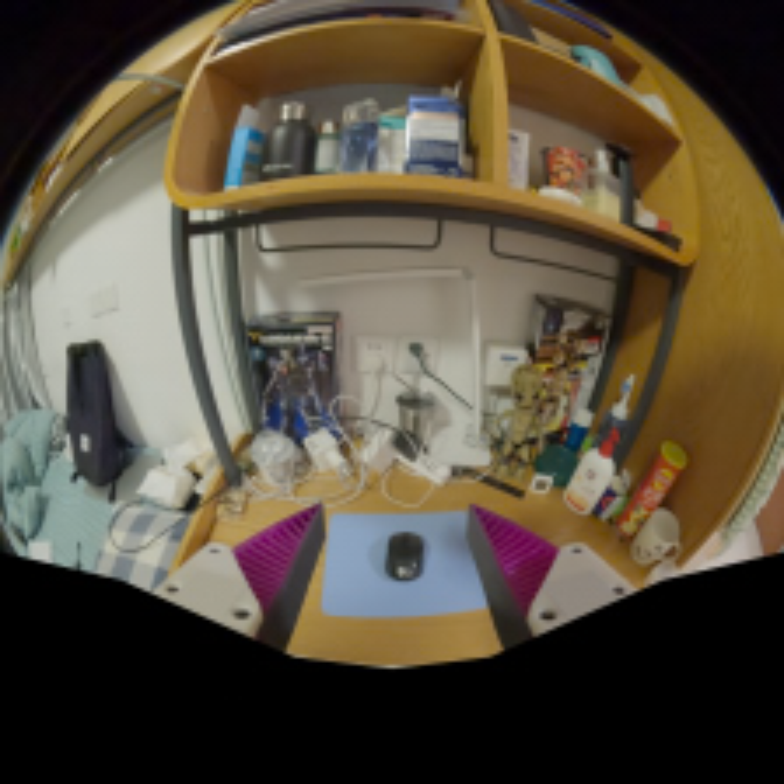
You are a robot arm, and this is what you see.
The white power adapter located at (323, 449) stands 6.3 centimetres high.
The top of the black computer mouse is 5.5 centimetres above the work surface.
